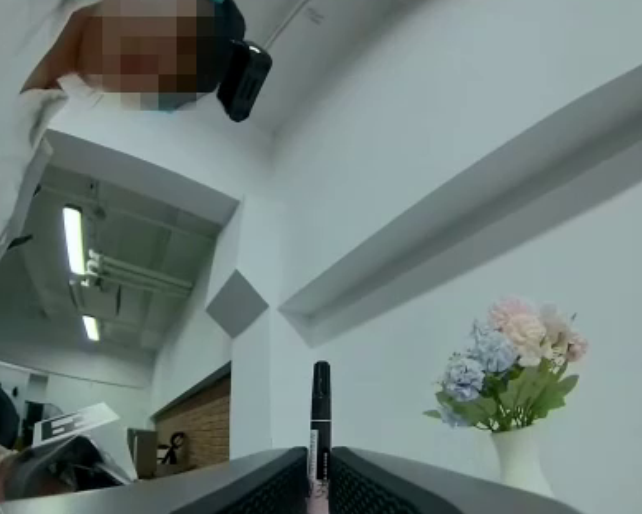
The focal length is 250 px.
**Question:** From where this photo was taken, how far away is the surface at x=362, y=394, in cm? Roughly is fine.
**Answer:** 67

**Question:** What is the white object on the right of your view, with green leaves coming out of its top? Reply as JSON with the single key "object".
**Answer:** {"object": "vase"}

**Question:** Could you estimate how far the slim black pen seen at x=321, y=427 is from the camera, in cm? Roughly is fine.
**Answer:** 10

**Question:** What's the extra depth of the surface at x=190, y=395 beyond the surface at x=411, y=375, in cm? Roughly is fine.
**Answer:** 136

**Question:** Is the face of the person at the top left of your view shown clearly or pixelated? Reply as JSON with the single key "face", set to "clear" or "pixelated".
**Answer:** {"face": "pixelated"}

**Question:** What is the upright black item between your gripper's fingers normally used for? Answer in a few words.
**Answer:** Writing or marking

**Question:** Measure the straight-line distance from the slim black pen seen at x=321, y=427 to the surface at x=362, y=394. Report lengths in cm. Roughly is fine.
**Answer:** 67

